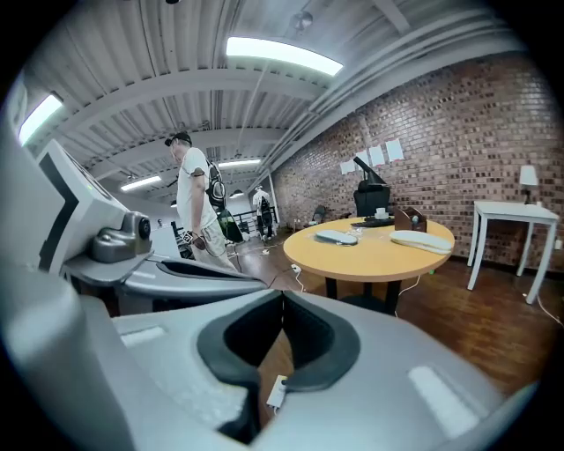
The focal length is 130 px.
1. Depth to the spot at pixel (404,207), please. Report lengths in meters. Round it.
approximately 1.5 m
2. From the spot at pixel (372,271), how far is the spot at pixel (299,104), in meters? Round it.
approximately 3.2 m
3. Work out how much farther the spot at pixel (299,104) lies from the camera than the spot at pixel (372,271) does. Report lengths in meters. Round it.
approximately 1.8 m
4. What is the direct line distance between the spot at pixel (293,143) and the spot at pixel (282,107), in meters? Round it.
approximately 1.2 m
